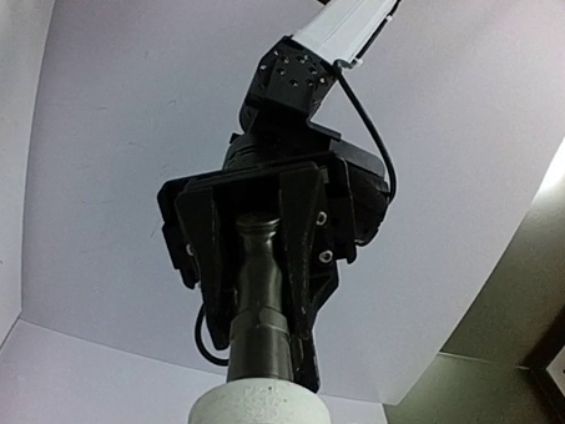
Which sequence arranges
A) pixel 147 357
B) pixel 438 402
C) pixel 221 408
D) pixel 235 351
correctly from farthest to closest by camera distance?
pixel 438 402 > pixel 147 357 > pixel 235 351 > pixel 221 408

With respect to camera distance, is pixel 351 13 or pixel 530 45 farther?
pixel 530 45

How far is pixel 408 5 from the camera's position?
622 mm

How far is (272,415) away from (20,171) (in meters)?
0.720

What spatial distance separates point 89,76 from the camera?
0.622 meters

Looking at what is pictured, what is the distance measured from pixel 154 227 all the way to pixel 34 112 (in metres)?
0.299

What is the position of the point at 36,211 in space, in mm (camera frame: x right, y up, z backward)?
(-457, 5, -714)

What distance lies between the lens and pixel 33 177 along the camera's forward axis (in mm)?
683

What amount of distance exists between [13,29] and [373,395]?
108.0cm

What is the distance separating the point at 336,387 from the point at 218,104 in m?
0.712

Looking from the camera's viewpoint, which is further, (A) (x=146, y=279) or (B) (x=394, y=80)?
(A) (x=146, y=279)

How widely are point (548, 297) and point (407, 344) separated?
88.2 cm

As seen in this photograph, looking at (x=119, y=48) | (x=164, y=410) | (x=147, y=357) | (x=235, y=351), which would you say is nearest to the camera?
(x=235, y=351)

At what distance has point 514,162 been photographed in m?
0.763

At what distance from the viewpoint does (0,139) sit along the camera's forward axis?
525 millimetres

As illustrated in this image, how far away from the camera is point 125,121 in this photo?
66.4cm

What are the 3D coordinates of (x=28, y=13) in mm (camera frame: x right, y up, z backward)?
(-345, 278, -477)

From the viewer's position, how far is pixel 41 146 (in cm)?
66.1

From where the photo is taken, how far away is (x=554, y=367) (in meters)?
1.560

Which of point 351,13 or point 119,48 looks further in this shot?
point 119,48

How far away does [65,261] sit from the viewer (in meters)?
0.767

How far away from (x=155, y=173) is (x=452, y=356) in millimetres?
1291

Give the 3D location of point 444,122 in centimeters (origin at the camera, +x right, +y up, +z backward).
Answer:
(28.7, 15.8, -71.5)
